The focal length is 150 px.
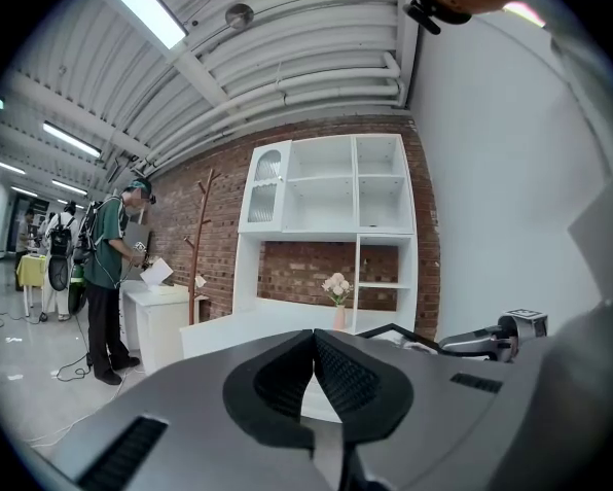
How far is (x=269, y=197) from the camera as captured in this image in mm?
920

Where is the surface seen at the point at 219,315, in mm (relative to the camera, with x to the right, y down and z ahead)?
(-803, 636, 1253)

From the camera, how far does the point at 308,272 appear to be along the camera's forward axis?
110.6 centimetres

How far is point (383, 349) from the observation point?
72mm

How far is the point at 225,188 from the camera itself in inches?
58.84

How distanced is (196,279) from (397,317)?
1.283 metres

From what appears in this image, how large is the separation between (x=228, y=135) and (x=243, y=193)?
0.993 metres

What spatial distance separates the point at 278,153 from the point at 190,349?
1194mm

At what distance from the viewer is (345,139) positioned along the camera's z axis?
887 millimetres

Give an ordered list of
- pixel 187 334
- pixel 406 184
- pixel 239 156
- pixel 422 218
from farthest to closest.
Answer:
pixel 239 156 → pixel 422 218 → pixel 406 184 → pixel 187 334

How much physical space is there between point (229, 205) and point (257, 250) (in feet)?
2.158

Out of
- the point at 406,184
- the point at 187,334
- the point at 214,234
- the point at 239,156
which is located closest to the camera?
the point at 187,334

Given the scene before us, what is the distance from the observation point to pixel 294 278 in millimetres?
1124

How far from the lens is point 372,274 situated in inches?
38.77

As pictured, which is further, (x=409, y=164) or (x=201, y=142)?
(x=201, y=142)

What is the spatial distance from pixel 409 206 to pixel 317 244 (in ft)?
2.127

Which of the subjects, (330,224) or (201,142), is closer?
(330,224)

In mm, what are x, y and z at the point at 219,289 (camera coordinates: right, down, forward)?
(-798, 400, 1295)

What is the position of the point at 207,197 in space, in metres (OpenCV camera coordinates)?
(-0.706, -0.349, 0.989)

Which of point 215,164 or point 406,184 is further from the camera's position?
point 215,164

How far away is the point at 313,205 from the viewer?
1.102 metres

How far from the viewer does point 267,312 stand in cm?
100.0

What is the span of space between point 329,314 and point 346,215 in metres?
0.663
